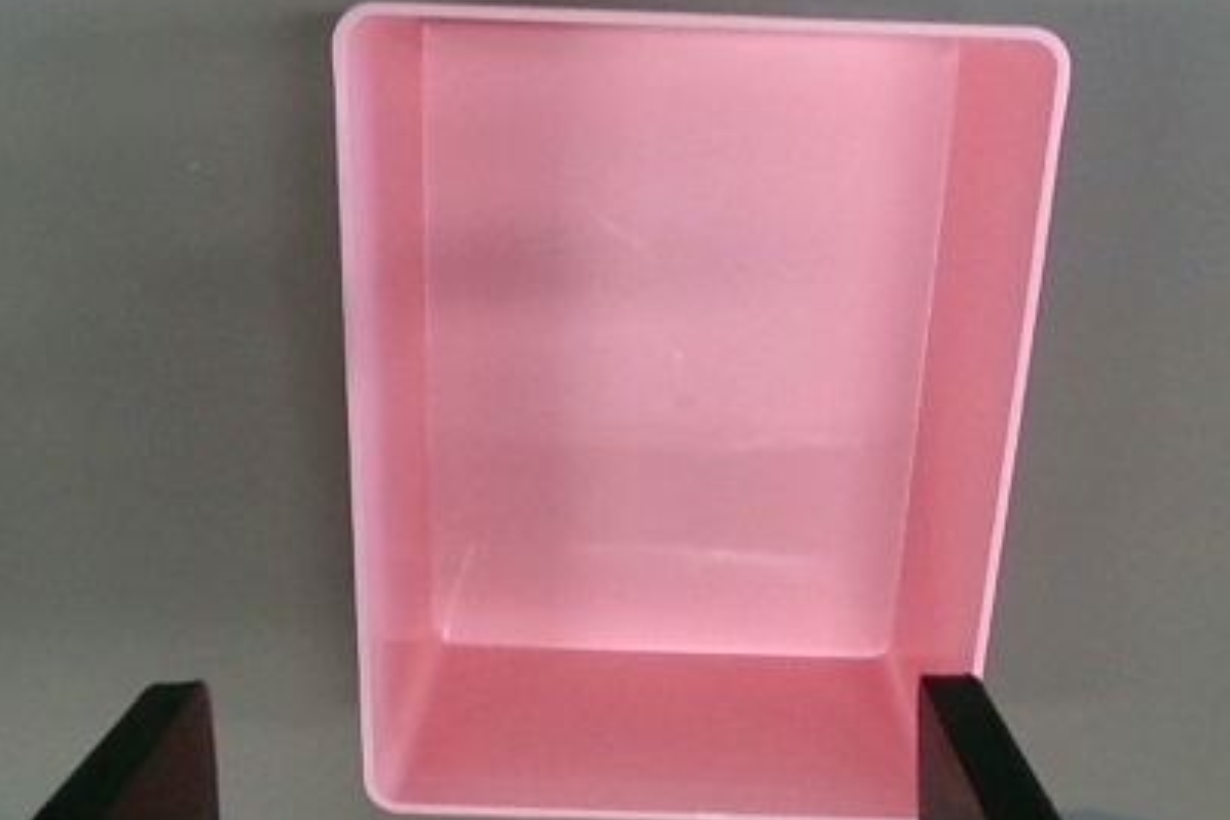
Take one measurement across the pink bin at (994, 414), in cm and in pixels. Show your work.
True size ≈ 32.7 cm
Opposite edges: (676, 815), (702, 17)
Size in pixels = √((702 − 676)² + (815 − 17)²) = 798 px
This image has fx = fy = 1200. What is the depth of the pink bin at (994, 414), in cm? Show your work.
Depth = focal length × true size ÷ size in pixels = 1200 × 32.7 ÷ 798 = 49.2 cm
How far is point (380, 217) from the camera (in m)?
0.447
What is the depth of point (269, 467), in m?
0.546
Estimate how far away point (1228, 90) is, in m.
0.487
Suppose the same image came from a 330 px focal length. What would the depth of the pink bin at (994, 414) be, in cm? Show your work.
Depth = focal length × true size ÷ size in pixels = 330 × 32.7 ÷ 798 = 13.5 cm
